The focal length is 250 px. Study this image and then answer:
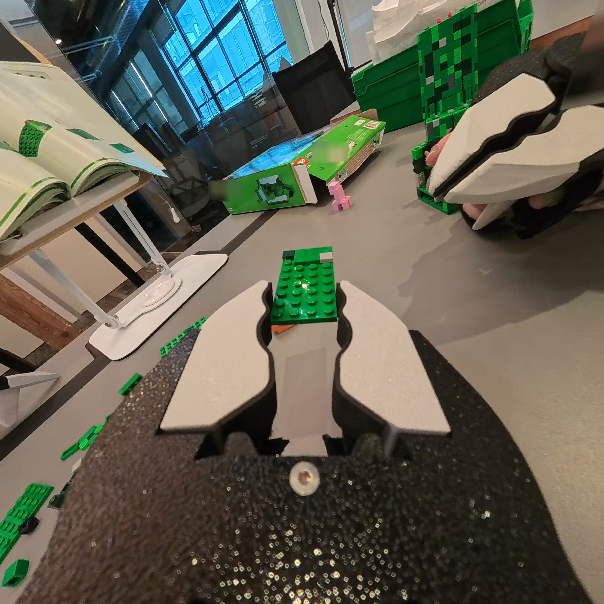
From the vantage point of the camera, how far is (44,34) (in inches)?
95.20

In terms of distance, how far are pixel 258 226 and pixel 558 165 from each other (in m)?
0.435

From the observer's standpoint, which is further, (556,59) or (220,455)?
(556,59)

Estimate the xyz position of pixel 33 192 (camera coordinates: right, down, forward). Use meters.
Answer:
(-0.244, -0.099, 0.230)

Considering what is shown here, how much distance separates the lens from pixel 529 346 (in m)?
0.147

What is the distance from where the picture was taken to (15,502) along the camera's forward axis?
220 mm

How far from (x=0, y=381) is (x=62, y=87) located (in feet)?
1.324

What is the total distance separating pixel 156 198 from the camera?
11.201 feet

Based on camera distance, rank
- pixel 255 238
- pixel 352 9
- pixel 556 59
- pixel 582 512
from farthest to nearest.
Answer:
1. pixel 352 9
2. pixel 255 238
3. pixel 556 59
4. pixel 582 512

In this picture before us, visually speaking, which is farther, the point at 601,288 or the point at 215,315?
the point at 601,288

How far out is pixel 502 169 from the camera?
11.9cm

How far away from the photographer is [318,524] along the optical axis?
0.143 feet

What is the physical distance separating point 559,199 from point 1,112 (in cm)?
49.7

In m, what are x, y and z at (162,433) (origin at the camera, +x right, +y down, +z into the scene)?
(-0.034, 0.032, 0.061)

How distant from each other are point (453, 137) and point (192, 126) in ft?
19.051

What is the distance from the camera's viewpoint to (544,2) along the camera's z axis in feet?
5.738

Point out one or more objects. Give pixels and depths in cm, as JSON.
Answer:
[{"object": "green plate", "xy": [305, 289], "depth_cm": 13.6}, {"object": "grey table", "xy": [490, 327], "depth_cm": 16.4}]

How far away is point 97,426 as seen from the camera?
24.8 centimetres
